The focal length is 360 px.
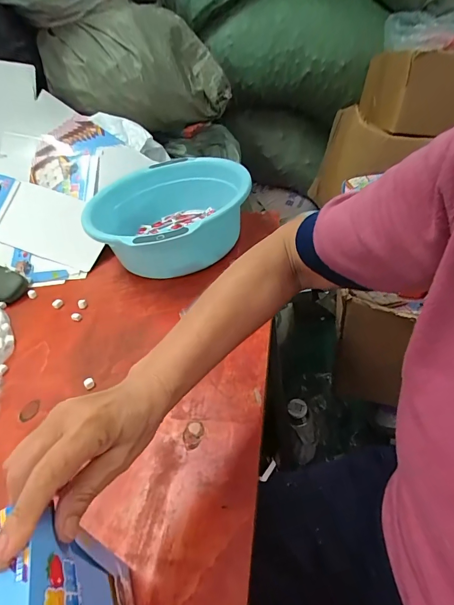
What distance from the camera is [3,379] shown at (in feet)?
1.684

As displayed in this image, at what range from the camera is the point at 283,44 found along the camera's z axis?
1001 mm

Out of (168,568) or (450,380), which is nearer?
(450,380)

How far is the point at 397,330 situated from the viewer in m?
0.613

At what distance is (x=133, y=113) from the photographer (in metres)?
0.804

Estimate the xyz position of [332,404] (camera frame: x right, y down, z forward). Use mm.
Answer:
(310, 299, 1078)

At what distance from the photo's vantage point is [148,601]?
306 mm

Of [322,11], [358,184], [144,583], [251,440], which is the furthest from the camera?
[322,11]

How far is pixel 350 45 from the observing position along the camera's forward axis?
1.058 m

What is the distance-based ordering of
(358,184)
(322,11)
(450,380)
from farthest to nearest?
(322,11), (358,184), (450,380)

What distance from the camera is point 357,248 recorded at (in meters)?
0.303

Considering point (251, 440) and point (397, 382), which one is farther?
point (397, 382)

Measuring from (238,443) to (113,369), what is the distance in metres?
0.214

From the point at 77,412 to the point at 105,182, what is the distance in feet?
2.262

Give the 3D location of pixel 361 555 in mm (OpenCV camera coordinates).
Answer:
(138, 261, 379)

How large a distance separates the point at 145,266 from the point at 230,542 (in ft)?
1.450

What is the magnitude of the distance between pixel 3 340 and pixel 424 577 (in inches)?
23.75

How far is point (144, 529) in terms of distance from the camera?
1.146 ft

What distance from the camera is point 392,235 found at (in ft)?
0.887

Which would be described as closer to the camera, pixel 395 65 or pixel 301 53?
pixel 395 65

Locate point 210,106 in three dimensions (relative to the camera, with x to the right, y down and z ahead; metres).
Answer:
(-0.040, -0.480, 0.887)

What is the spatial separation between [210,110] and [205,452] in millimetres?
808

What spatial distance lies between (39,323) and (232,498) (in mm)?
434
